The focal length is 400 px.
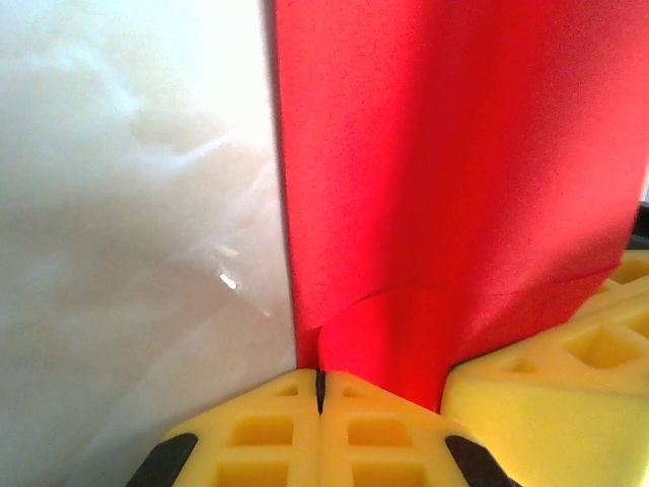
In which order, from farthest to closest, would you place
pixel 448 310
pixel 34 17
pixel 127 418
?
pixel 448 310 → pixel 127 418 → pixel 34 17

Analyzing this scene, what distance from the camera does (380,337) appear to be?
8.9cm

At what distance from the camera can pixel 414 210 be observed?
0.261 ft

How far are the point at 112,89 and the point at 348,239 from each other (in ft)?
0.15

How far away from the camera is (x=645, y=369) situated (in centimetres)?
6.9

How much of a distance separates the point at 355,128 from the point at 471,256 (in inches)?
1.35

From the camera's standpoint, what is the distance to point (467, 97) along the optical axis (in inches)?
2.67

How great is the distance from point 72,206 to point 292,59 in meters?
0.04

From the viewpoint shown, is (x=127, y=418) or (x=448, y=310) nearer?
(x=127, y=418)

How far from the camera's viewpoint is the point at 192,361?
0.229 feet

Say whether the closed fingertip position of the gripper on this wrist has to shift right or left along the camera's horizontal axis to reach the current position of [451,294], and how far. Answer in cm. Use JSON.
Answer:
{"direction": "right", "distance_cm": 2.7}

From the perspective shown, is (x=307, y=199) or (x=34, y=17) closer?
(x=34, y=17)

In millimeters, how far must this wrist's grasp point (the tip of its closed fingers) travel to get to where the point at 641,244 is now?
90

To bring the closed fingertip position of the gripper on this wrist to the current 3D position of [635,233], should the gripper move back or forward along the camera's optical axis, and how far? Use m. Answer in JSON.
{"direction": "forward", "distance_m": 0.030}

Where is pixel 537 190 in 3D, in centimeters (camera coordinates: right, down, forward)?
(4.0, -1.0, 7.1)

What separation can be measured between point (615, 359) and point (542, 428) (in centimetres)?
2.1

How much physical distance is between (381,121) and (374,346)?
4.8 centimetres

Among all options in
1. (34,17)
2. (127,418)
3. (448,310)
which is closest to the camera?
(34,17)

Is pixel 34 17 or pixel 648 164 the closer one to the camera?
pixel 34 17

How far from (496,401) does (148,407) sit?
0.07 m

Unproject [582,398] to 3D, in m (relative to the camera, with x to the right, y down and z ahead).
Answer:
(0.046, 0.026, 0.068)

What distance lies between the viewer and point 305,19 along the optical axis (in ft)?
0.20

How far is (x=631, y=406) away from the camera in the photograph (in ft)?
0.21

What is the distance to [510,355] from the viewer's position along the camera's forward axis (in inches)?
3.20

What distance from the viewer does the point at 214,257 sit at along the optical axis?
67 mm

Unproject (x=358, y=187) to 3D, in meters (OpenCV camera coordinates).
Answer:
(0.008, -0.011, 0.075)

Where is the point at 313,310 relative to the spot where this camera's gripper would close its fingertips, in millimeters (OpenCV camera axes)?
(-2, -21, -11)
